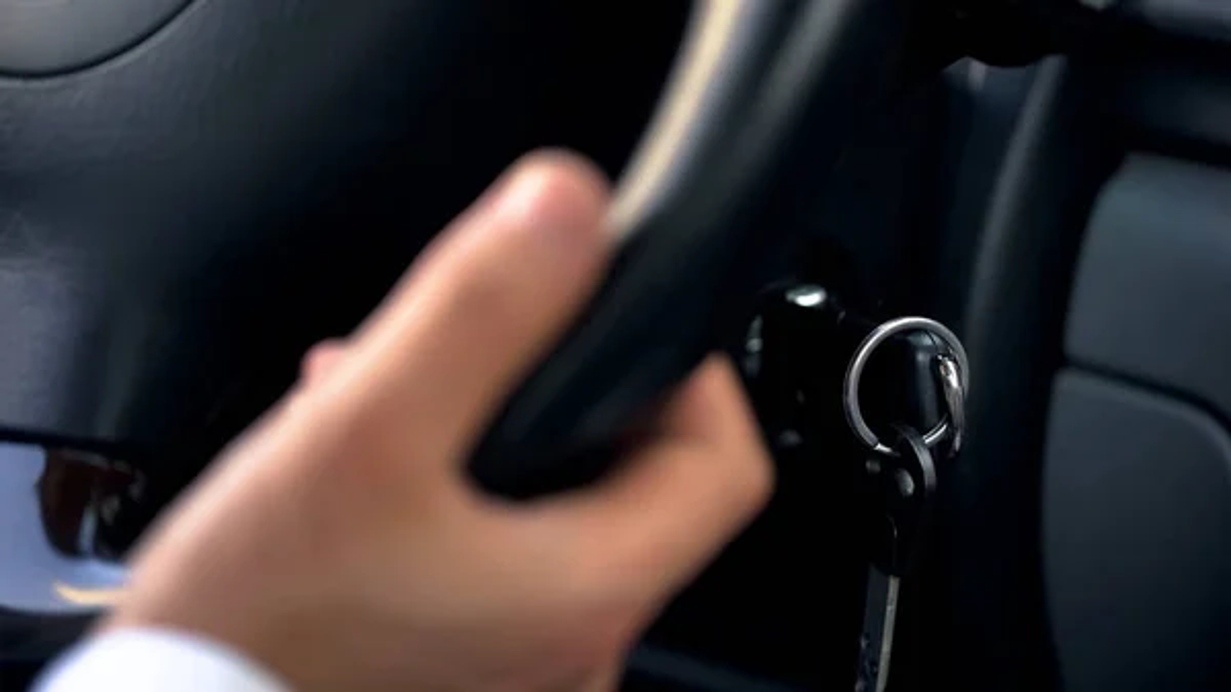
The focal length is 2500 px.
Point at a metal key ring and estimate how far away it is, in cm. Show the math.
Pixel: (950, 397)
Edges: (844, 407), (965, 358)
Apparent span = √((965 - 844)² + (407 - 358)²) = 131 px
Real span ≈ 2.9 cm
Distance from the camera = focal length · real span / apparent span = 2500 · 2.9 / 131 = 55.3 cm
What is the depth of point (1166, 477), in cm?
64.3
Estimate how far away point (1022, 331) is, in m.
0.664
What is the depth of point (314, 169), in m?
0.523
